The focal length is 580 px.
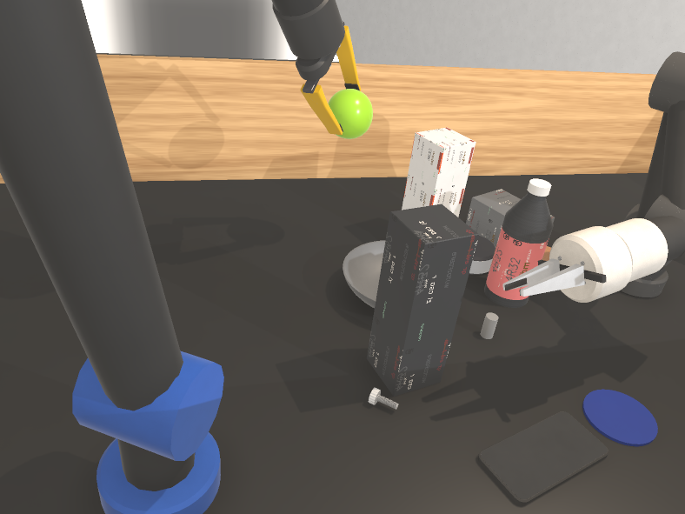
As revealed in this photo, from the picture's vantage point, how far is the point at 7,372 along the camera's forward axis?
2.231ft

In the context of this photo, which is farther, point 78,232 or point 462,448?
point 462,448

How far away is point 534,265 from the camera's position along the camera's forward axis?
33.50 inches

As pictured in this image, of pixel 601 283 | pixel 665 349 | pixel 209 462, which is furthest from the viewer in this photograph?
pixel 665 349

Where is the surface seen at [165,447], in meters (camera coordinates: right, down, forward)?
(-0.143, 0.154, 0.465)

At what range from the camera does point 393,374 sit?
698 mm

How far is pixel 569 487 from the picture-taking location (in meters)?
0.621

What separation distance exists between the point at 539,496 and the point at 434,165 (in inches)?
19.49

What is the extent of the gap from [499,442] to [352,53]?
54.6 cm

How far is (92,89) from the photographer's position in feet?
0.970

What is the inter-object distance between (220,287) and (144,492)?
37.3cm

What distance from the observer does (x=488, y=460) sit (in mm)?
631

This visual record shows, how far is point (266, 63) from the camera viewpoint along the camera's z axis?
1.074 metres

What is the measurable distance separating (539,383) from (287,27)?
548 mm

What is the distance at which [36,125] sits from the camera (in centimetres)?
28.4

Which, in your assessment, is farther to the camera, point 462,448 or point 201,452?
point 462,448

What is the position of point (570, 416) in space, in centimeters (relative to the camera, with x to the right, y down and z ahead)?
(27.7, 19.3, 69.8)
